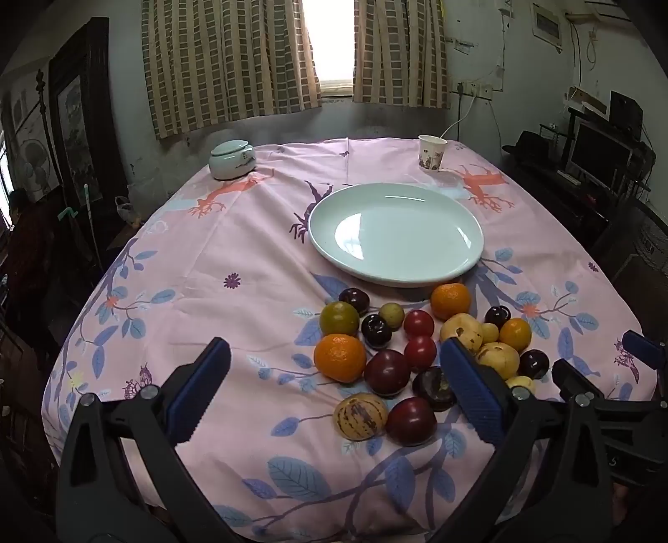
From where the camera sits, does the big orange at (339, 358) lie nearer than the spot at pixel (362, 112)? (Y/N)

Y

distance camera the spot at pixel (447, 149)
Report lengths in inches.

27.5 in

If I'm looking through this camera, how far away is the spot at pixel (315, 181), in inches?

21.6 in

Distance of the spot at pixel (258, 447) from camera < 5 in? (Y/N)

N

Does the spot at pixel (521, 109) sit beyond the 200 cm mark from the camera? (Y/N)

N

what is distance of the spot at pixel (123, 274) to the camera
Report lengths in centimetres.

33.7 cm

